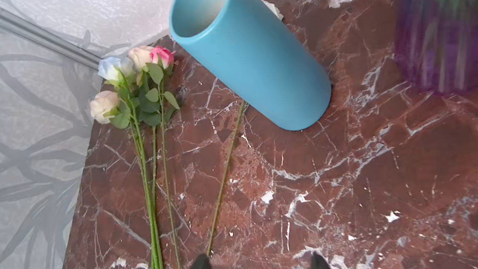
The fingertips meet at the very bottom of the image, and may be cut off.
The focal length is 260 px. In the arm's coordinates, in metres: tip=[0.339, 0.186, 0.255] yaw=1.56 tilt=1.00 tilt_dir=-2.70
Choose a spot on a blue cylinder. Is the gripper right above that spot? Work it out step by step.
Blue cylinder: at (225, 26)
Spot straight below the gripper: (378, 242)
Offset right in the image ≈ -0.047 m
Offset up in the image ≈ 0.147 m
Image right, in the arm's axes = (cos(yaw), sin(yaw)) = (cos(1.56), sin(1.56)) = (0.011, 1.000)
Image up, in the arm's axes = (-sin(yaw), cos(yaw)) = (-1.000, 0.011)
Move = offset right × image right + offset up × image up = -0.047 × (0.011, 1.000) + 0.147 × (-1.000, 0.011) = (-0.148, -0.045) m
Target = tip + move = (0.339, 0.186) + (-0.148, -0.045) = (0.191, 0.141) m
Distance to move = √((-0.148)² + (-0.045)²) = 0.155 m
Lined up (within 0.02 m)? 0.155 ≥ 0.02, so no
